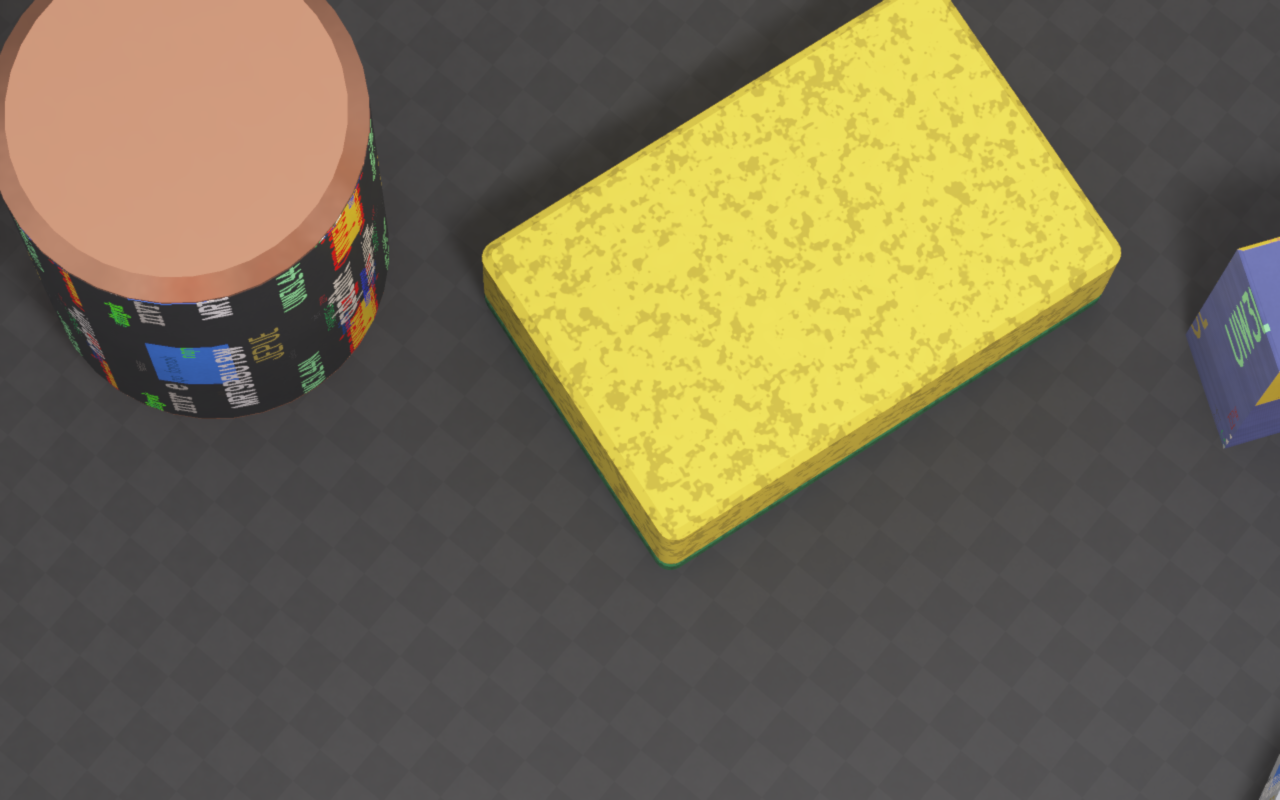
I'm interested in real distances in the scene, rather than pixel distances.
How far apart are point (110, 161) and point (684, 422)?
139 mm

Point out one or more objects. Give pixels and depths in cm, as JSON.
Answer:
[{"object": "sponge", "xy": [797, 273], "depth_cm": 89.5}]

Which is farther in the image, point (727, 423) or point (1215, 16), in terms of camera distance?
point (1215, 16)

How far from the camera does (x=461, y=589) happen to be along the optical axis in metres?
0.915

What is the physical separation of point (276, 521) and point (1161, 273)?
200mm

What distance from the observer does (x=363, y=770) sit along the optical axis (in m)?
0.906

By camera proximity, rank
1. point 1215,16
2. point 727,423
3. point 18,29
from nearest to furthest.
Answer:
point 18,29
point 727,423
point 1215,16

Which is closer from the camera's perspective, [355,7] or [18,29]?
[18,29]

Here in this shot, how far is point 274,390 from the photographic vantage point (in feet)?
2.965

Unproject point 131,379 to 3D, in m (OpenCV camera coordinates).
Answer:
(-0.107, -0.004, 0.897)

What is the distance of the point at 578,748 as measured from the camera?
2.980ft

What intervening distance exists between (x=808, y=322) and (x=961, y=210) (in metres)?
0.041

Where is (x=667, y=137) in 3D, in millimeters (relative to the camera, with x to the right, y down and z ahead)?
(6, -55, 902)

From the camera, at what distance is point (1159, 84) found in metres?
0.944

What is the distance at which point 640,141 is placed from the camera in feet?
3.079

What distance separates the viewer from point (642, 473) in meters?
0.885

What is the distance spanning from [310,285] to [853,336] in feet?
0.393

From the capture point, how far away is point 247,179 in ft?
2.693
